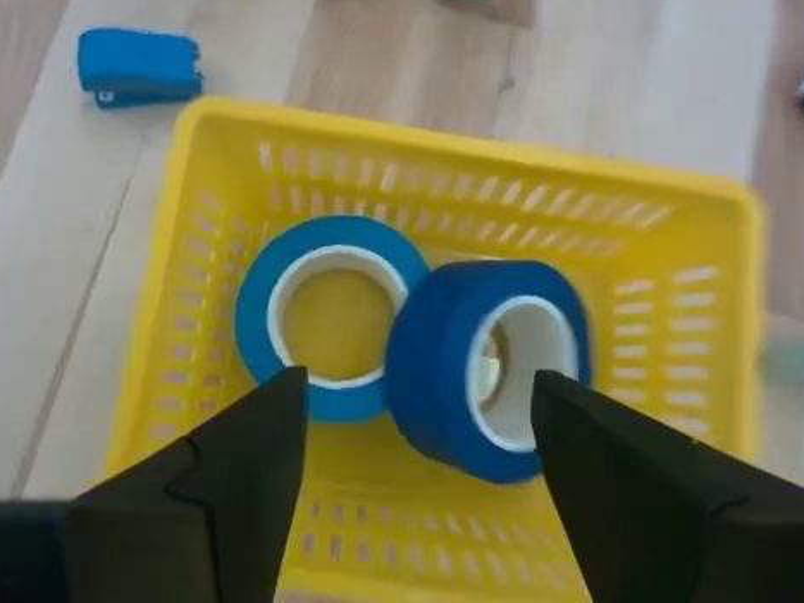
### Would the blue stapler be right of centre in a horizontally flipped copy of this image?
Yes.

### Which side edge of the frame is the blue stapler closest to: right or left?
Left.

